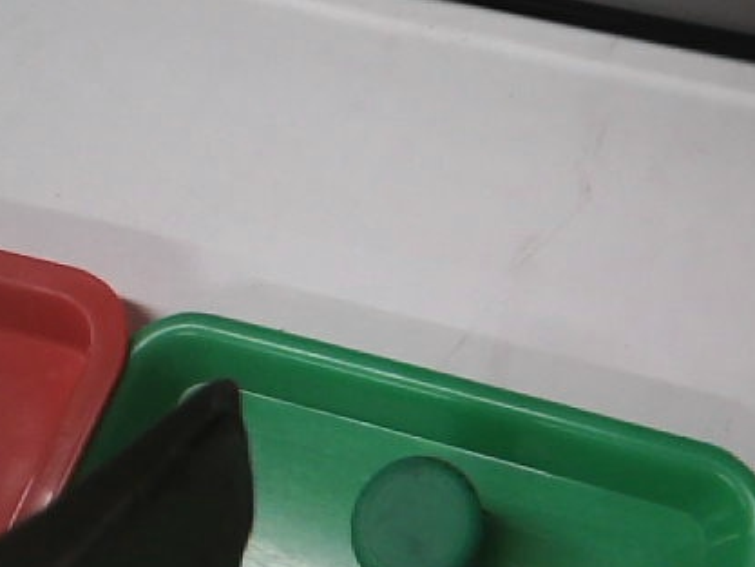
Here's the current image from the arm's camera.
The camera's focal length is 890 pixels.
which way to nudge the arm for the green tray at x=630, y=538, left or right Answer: right
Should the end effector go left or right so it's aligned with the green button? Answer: left
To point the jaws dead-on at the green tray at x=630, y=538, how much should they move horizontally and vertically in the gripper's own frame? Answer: right: 0.043 meters, down: 0.164 meters
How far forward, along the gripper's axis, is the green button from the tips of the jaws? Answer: 0.113 meters
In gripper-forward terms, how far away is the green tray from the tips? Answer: 0.167 meters
